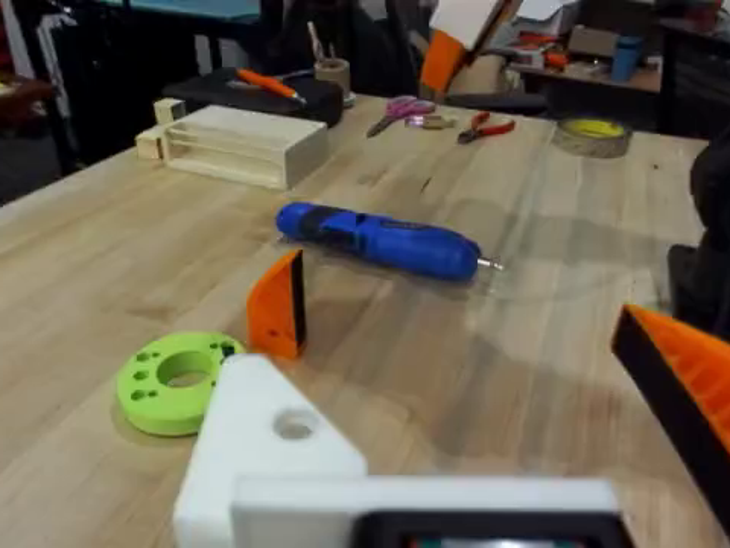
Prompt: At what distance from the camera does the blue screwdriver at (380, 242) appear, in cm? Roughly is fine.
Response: 51 cm

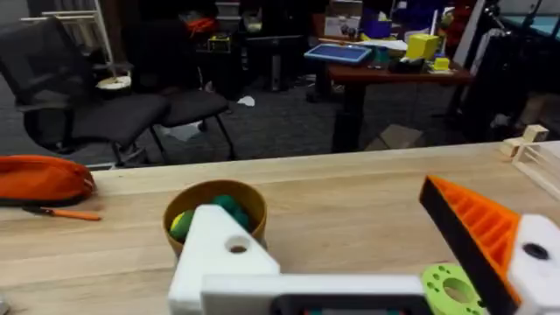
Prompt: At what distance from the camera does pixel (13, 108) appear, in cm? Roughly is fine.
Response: 289 cm

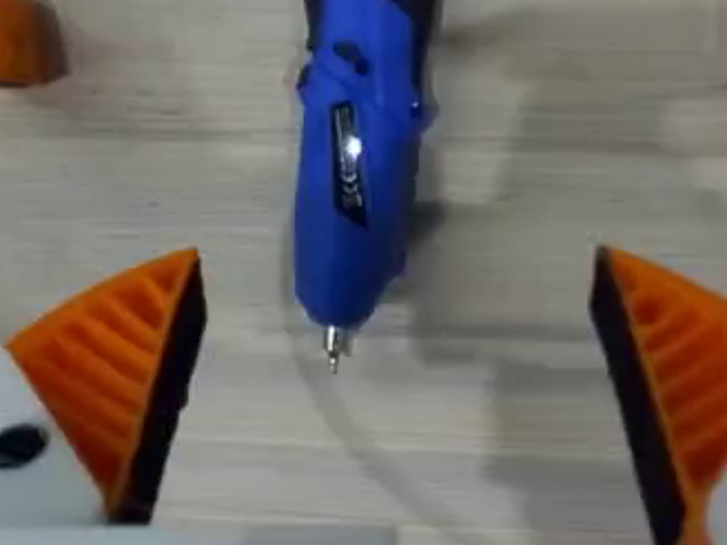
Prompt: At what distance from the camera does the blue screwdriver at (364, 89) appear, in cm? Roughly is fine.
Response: 32 cm

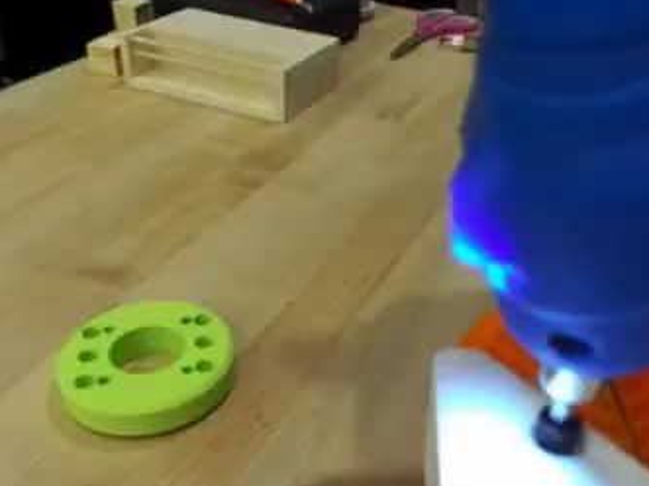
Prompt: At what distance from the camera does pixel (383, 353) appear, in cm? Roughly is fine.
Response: 41 cm

